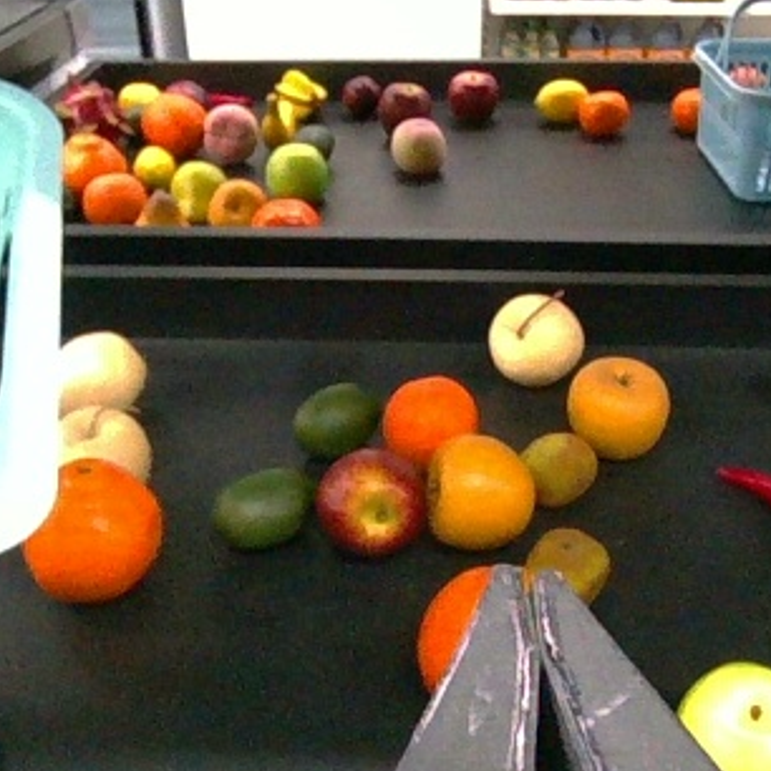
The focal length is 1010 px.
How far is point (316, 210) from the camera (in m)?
1.316
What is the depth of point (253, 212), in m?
1.227
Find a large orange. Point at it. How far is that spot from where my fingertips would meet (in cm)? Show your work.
Where the fingertips would meet: pixel (515, 605), depth ≈ 10.0 cm
Large orange: pixel (477, 479), depth ≈ 72.0 cm
Forward = object depth − fingertip depth = 72.0 − 10.0 = 62.0 cm
Right of the fingertips ≈ 2.1 cm
Down from the fingertips ≈ 4.9 cm
Straight-line distance = √(forward² + right² + down²) = √(62.0² + 2.1² + 4.9²) = 62.2 cm
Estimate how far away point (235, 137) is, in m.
1.450
